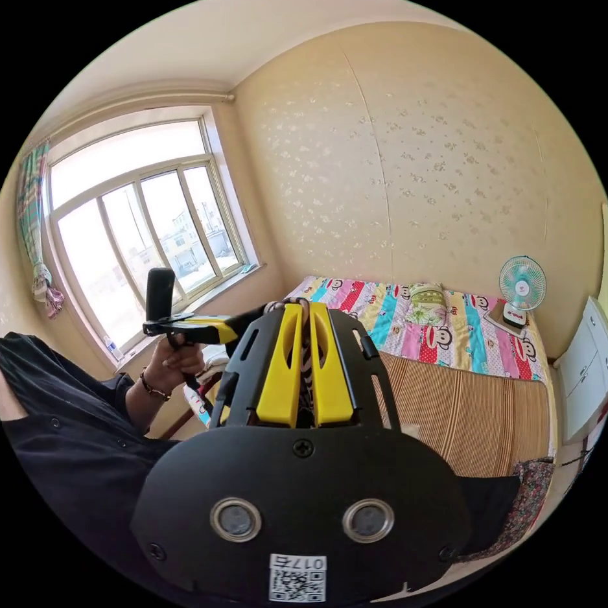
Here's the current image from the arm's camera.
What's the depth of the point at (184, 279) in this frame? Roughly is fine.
The point at (184, 279) sits about 168 centimetres away.
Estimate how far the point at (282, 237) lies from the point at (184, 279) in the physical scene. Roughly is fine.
Just about 122 centimetres.
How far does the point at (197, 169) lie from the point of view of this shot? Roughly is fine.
The camera is 149 centimetres from the point at (197, 169).
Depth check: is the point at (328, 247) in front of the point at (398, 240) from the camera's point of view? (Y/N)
N
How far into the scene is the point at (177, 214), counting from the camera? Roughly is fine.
Approximately 148 centimetres.
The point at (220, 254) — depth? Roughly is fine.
I'd say 200 centimetres.
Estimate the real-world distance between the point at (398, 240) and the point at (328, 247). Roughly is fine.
About 72 centimetres, straight-line.
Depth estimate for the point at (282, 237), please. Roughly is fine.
The camera is 210 centimetres from the point at (282, 237).
